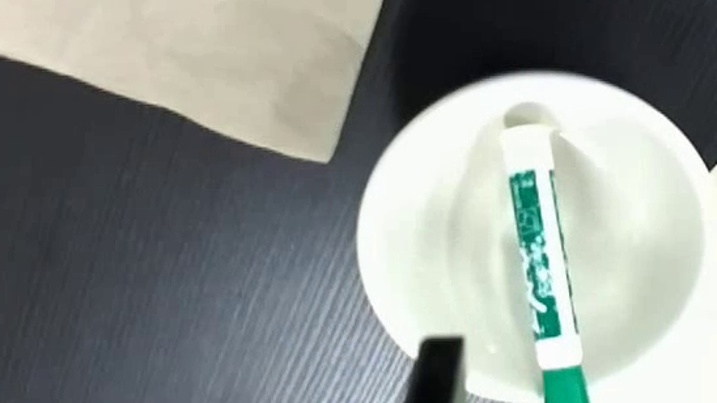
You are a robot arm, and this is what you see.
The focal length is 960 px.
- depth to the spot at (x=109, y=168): 41.4 centimeters
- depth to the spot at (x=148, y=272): 43.1 centimeters
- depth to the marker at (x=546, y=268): 36.1 centimeters
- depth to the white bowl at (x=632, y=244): 37.5 centimeters
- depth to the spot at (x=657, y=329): 36.7 centimeters
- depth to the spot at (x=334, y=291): 42.2 centimeters
